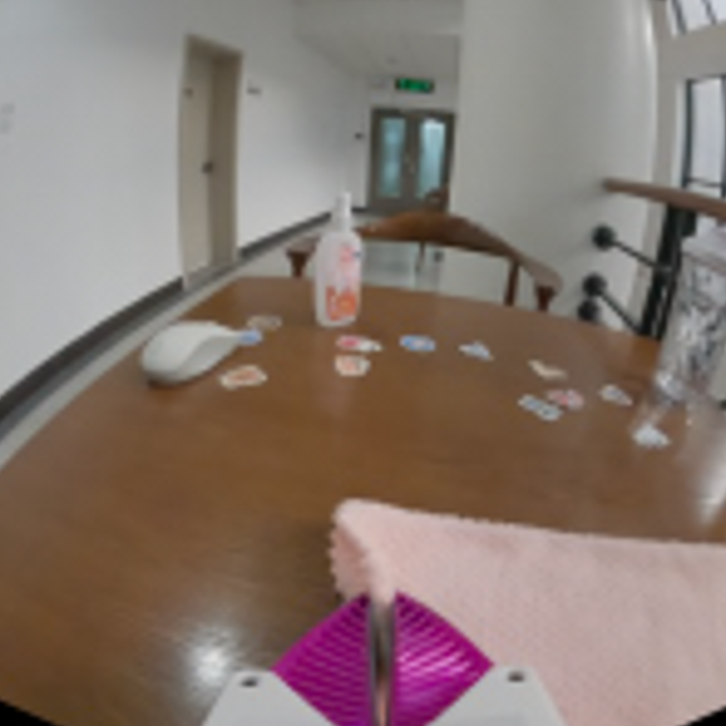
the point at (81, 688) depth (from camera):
12 centimeters
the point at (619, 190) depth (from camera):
113 centimeters
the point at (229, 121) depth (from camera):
322 centimeters
